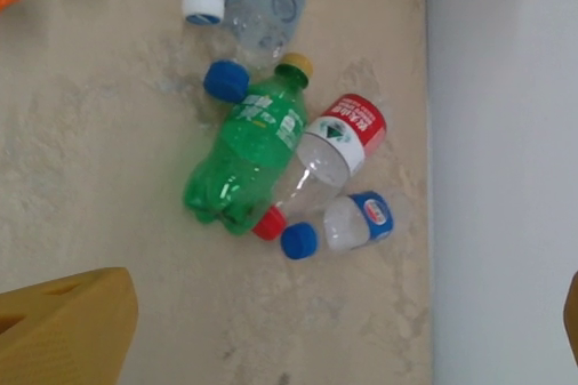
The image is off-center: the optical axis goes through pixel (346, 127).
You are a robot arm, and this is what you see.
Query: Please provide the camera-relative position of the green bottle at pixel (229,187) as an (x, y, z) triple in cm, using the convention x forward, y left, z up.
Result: (31.5, 8.3, -4.2)
